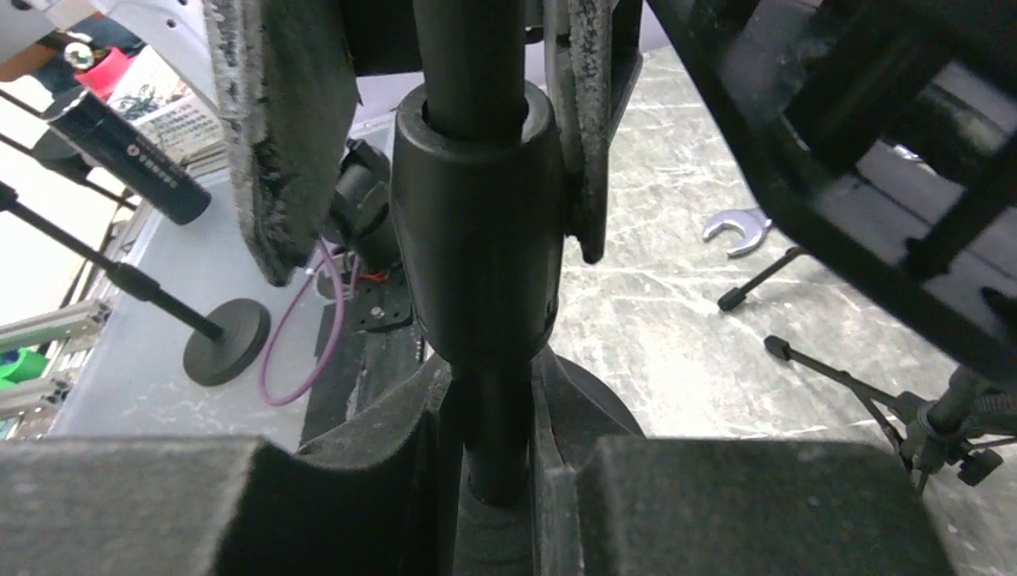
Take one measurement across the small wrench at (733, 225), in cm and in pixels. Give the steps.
Real size ≈ 5.0 cm
Opposite edges: (715, 213), (761, 244)
Apparent size = √((761 - 715)² + (244 - 213)²) = 55 px
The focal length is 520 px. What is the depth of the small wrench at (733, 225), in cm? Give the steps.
Distance = focal length × real size / apparent size = 520 × 5.0 / 55 = 47.3 cm
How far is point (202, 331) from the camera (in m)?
0.572
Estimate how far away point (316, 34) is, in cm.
9.3
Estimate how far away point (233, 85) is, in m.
0.072
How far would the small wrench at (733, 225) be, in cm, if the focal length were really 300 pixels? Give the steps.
Distance = focal length × real size / apparent size = 300 × 5.0 / 55 = 27.3 cm
